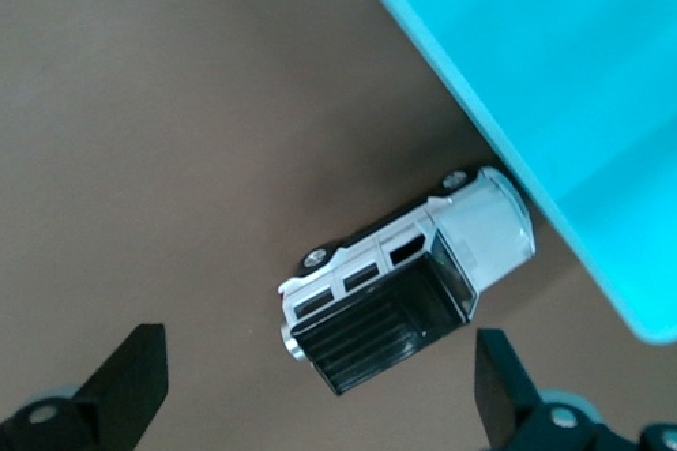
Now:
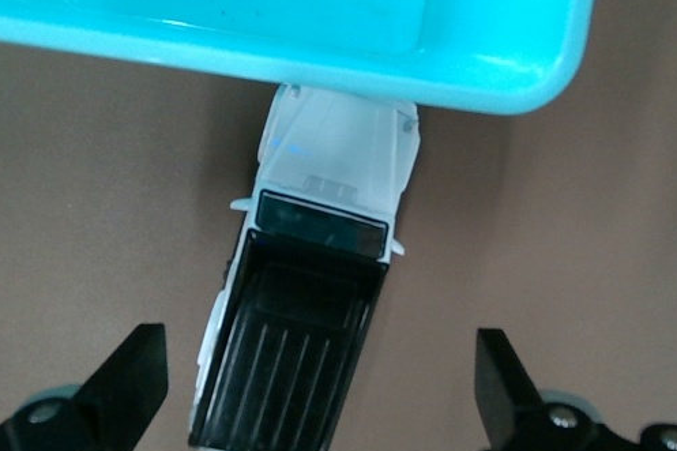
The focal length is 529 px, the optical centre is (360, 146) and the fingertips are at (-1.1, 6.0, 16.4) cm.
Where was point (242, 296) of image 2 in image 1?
[394, 280]
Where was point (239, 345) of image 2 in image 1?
[367, 303]
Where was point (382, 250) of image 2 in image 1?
[469, 309]
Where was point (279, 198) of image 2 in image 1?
[443, 242]
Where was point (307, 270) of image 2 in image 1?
[432, 292]
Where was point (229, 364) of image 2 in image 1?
[354, 308]
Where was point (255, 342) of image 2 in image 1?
[376, 307]
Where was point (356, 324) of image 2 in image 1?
[429, 338]
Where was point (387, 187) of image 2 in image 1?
[487, 273]
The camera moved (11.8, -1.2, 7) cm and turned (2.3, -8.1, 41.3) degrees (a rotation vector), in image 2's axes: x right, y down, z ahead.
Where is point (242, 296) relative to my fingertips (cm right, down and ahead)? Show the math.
Same point in image 1: (394, 280)
Lens distortion: small
Corrected for the turn = (394, 280) rotated by (-2.3, 8.1, -41.3) degrees = (556, 221)
Parallax in x = 556 - 242 = 314 px
Pixels from centre = 556 - 360 = 196 px
Depth = (focal length * move right - pixels from centre * move ahead) / parallax = (529 * 11.8 - 196 * 7) / 314 = (6242.2 - 1372) / 314 = 4870.2 / 314 = 15.5 cm
Right of the camera = (x - centre x) * depth / focal length = (242 - 360) * 15.5 / 529 = -3.5 cm
Down from the camera = (y - centre y) * depth / focal length = (296 - 146) * 15.5 / 529 = 4.4 cm
Offset = (right, down, depth) - fingertips = (-3.5, 4.4, 15.5) - (-1.1, 6.0, 16.4) = (-2.4, -1.6, -0.9) cm
Between the fingers? maybe
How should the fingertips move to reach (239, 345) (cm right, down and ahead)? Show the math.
Same point in image 1: (367, 303)
Lens distortion: small
Corrected for the turn = (367, 303) rotated by (-2.3, 8.1, -41.3) degrees = (551, 257)
Parallax in x = 551 - 239 = 312 px
Pixels from centre = 551 - 360 = 191 px
Depth = (focal length * move right - pixels from centre * move ahead) / parallax = (529 * 11.8 - 191 * 7) / 312 = (6242.2 - 1337) / 312 = 4905.2 / 312 = 15.7 cm
Right of the camera = (x - centre x) * depth / focal length = (239 - 360) * 15.7 / 529 = -3.6 cm
Down from the camera = (y - centre y) * depth / focal length = (345 - 146) * 15.7 / 529 = 5.9 cm
Offset = (right, down, depth) - fingertips = (-3.6, 5.9, 15.7) - (-1.1, 6.0, 16.4) = (-2.5, -0.1, -0.7) cm
Between the fingers? maybe
